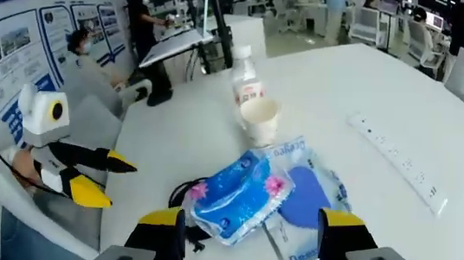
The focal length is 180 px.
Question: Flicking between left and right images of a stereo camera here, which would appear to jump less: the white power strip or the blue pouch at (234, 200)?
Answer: the white power strip

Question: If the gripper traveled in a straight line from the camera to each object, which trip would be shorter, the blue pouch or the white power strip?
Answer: the blue pouch

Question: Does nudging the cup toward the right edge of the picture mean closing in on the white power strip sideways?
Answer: yes

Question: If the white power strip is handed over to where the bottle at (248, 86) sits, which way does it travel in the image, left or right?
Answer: left

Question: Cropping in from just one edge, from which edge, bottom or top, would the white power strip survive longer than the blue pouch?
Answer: bottom

